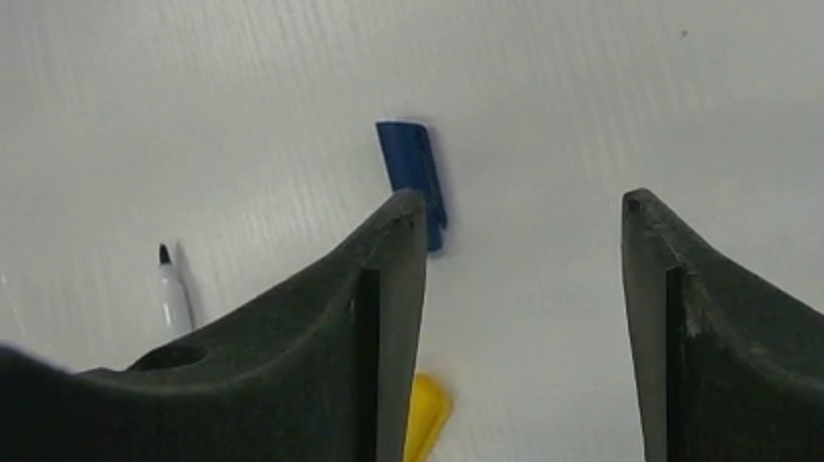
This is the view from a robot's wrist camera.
The off-center distance of the blue cap seen at [404, 142] from the gripper centerline is 3.6 cm to the left.
Measured along the approach axis, the fingertips are short of the blue cap seen at [404, 142] by 6.4 cm.
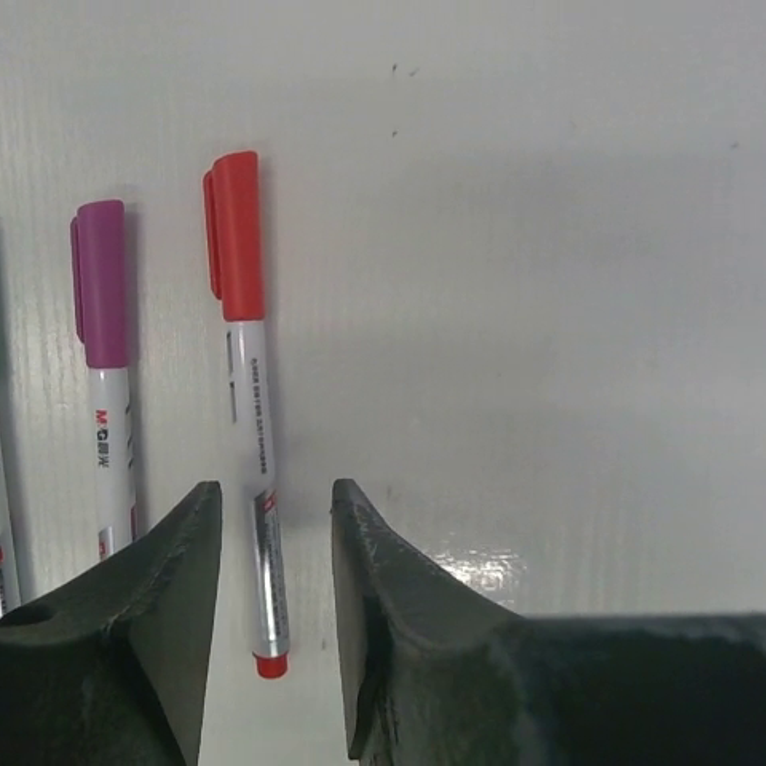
The off-center distance of the magenta-capped pen seen at [96, 230] from the gripper centerline is 4.5 cm to the left.
Measured along the approach axis, the fingertips are short of the red cap seen at [233, 179] by 5.9 cm.
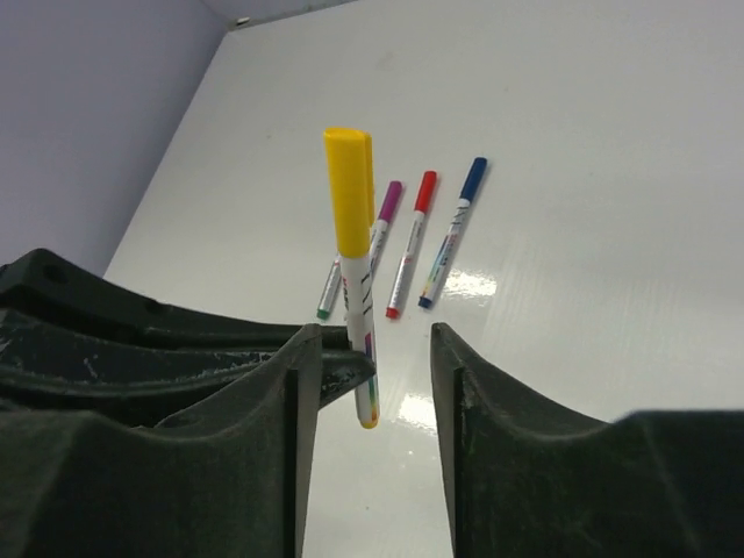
The off-center distance of the yellow cap seen at [347, 145] from the gripper centerline is 0.7 cm to the left.
Measured along the approach axis, the fingertips are short of the yellow cap seen at [347, 145] by 2.3 cm.
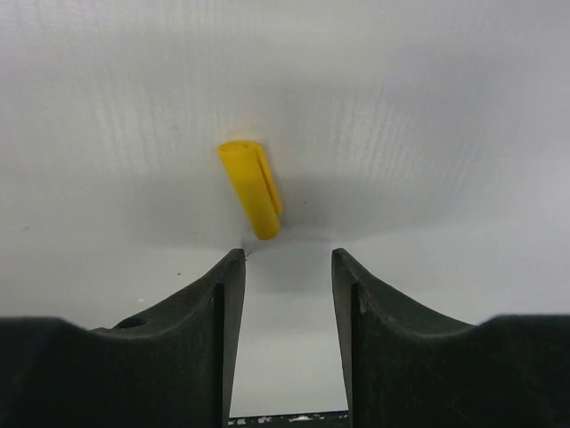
The off-center distance of the yellow cap seen at [244, 160] from the gripper centerline is 1.5 cm to the left.
Measured along the approach axis, the fingertips are short of the yellow cap seen at [244, 160] by 1.0 cm.
